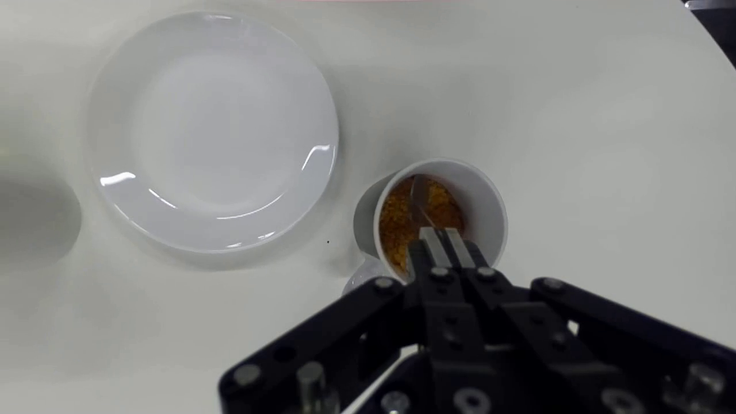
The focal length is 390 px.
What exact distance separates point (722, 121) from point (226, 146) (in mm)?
484

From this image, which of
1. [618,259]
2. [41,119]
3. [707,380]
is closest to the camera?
[707,380]

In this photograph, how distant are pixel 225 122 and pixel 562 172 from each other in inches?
12.02

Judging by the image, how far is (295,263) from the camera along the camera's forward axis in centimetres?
32.7

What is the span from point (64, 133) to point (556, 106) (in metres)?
0.418

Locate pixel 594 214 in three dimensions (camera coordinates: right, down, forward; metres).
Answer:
(0.220, 0.008, 0.373)

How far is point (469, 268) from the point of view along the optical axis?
0.131 meters

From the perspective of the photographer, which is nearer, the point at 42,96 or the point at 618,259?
the point at 42,96

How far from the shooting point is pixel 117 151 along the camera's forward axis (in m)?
0.301

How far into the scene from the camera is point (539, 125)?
367mm

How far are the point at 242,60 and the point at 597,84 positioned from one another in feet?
1.080

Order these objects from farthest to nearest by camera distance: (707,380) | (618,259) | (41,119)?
(618,259) > (41,119) > (707,380)

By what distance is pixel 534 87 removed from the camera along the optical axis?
368 millimetres

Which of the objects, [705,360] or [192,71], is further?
[192,71]

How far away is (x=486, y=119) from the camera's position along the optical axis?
0.359 metres

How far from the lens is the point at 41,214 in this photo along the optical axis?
11.58 inches

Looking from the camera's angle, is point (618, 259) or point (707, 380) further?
point (618, 259)

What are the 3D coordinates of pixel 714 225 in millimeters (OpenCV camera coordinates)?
(352, 19, 394)

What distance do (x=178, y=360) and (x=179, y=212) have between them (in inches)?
4.60

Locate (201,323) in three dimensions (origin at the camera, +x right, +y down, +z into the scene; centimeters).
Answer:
(-12.8, 9.3, 31.4)

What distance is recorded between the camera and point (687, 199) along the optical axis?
0.390m

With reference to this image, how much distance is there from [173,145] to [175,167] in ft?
0.057

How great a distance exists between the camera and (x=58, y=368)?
0.296 metres
